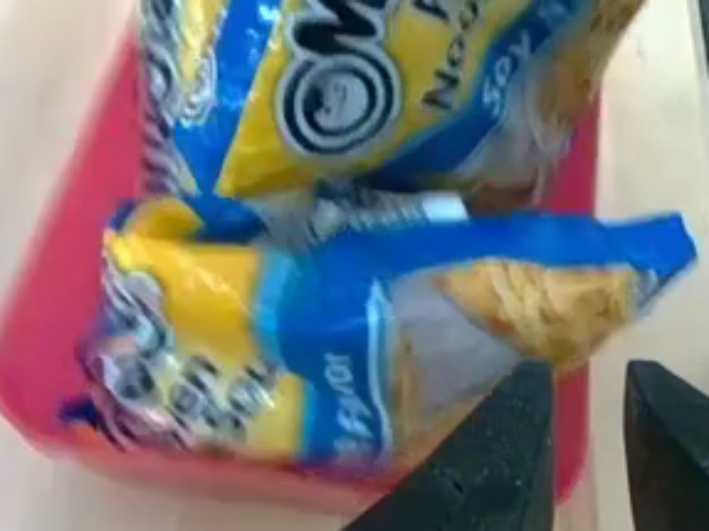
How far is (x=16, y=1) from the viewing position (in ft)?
0.925

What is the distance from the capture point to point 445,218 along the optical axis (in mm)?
157

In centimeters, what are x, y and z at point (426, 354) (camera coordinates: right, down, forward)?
(1.3, 1.5, 14.1)

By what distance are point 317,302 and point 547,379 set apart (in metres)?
0.053

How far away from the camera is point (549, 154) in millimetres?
184

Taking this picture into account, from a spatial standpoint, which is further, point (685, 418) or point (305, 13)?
point (305, 13)

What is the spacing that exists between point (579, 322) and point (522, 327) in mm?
11

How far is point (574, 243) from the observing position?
0.487 feet

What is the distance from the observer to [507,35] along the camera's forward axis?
16.0 cm

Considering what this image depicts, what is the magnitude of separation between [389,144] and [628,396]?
0.081 m

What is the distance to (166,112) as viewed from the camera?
0.165 meters

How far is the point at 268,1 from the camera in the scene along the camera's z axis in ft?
0.485

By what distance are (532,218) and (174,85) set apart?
7.5 centimetres

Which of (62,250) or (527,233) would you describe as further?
(62,250)

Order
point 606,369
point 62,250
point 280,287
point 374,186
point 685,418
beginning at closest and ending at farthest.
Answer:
point 685,418, point 280,287, point 374,186, point 62,250, point 606,369

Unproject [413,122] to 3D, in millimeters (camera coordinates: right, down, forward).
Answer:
(12, -29, 160)

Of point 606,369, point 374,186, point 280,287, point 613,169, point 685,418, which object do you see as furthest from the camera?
point 613,169

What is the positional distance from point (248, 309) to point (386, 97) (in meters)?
0.050

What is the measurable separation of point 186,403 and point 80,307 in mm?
57

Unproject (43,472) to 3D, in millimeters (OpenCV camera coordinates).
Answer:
(-78, 53, 225)

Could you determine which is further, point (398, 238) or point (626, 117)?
point (626, 117)

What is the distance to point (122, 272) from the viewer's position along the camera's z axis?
0.459 feet

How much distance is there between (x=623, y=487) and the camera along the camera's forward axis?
24.9 cm
